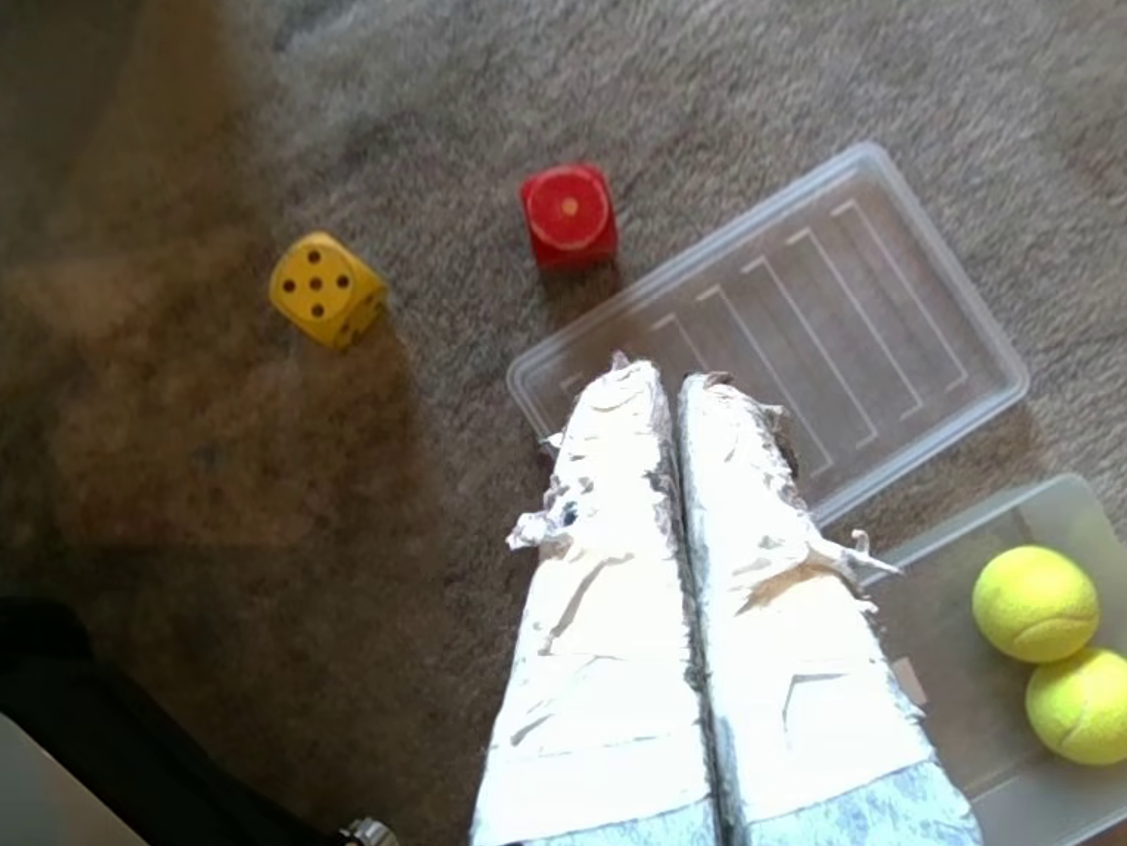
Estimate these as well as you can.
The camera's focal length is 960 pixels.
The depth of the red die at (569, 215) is 54.0 cm.
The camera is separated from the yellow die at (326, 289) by 53.8 cm.
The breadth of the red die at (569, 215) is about 5.0 cm.
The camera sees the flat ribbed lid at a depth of 58.1 cm.
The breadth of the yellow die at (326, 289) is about 6.3 cm.
